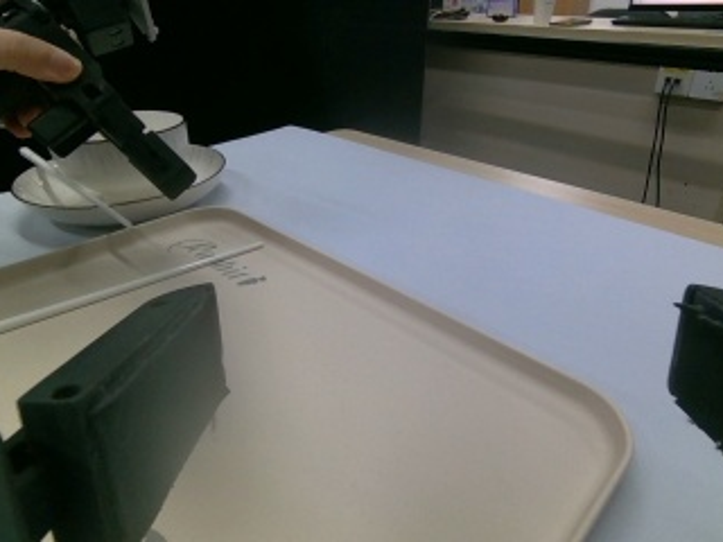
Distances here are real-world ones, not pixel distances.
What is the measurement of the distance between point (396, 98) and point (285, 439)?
1.19 metres

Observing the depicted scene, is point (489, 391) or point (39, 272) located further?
point (39, 272)

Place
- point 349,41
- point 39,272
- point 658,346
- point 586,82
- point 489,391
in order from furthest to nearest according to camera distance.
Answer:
point 586,82 > point 349,41 > point 39,272 > point 658,346 > point 489,391

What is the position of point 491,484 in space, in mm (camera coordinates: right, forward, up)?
(54, 199, -88)

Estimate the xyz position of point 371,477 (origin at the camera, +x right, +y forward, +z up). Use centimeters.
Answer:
(0.5, 20.6, -8.7)

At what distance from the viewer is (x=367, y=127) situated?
1238mm

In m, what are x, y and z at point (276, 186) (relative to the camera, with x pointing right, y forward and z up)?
(-0.086, 0.513, 0.087)

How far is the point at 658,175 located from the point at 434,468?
1446mm

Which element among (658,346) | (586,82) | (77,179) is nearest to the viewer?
(658,346)

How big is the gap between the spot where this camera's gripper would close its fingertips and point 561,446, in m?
0.14

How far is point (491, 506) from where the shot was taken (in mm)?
190

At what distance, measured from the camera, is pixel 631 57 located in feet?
3.90

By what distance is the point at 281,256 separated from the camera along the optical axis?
37.3 centimetres

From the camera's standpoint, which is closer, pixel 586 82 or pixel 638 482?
pixel 638 482

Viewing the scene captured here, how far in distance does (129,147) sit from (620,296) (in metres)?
0.33

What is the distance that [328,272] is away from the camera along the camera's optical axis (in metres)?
0.35

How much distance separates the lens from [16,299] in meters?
0.34

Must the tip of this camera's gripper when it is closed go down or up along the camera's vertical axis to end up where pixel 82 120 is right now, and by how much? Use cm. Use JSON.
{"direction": "up", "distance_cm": 9.8}

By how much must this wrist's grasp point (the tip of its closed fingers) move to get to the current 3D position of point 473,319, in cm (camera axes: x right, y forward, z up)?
(5.2, 19.0, -2.2)

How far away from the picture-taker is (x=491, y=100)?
1.62 m

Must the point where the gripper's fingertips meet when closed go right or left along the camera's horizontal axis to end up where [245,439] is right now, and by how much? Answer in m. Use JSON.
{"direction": "left", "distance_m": 0.071}

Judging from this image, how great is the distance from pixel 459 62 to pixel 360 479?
1679 mm

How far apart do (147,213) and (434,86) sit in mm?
1532

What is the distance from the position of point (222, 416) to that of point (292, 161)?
1.302 ft

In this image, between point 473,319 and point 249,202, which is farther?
point 249,202

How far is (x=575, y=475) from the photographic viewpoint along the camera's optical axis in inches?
7.83

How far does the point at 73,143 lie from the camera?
31.3 centimetres
